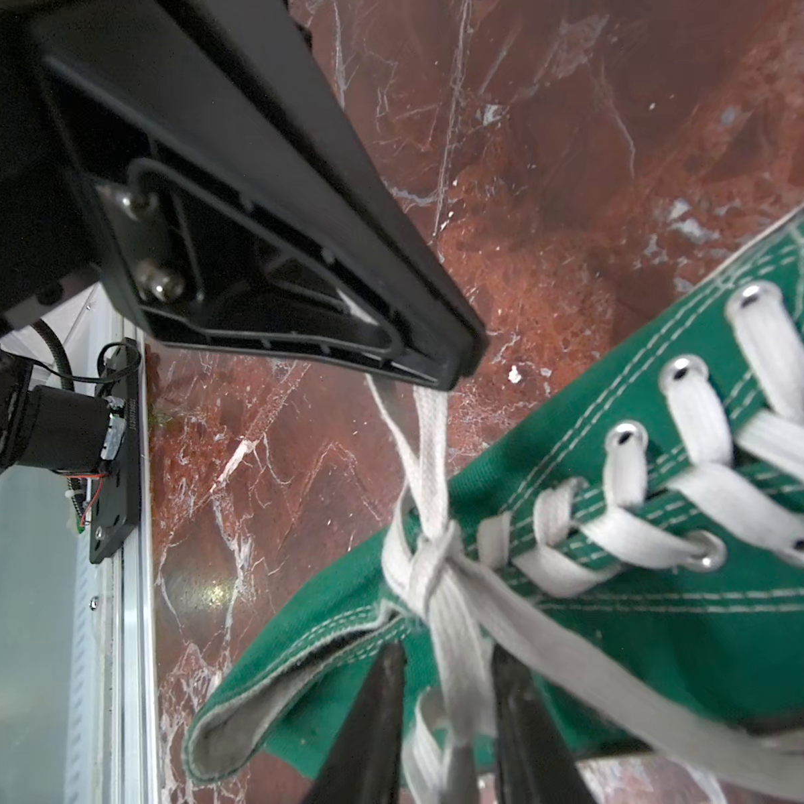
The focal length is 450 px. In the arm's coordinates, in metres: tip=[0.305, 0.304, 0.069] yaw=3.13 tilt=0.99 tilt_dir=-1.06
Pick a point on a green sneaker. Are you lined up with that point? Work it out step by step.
Green sneaker: pixel (777, 540)
Where the gripper would land, going straight down: (556, 636)
Gap right in the picture ≈ 0.062 m
Gap up in the picture ≈ 0.022 m
Picture right, in the arm's axes = (cos(yaw), sin(yaw)) = (cos(3.13), sin(3.13)) = (-1.000, 0.012)
Picture up, in the arm's axes = (-sin(yaw), cos(yaw)) = (-0.012, -1.000)
Move = gap right × picture right + gap up × picture up = 0.062 × (-1.000, 0.012) + 0.022 × (-0.012, -1.000) = (-0.062, -0.021) m
Target = tip + move = (0.305, 0.304) + (-0.062, -0.021) = (0.243, 0.283) m
Length of the move = √((-0.062)² + (-0.021)²) = 0.065 m
Lined up (within 0.02 m)? 0.065 ≥ 0.02, so no
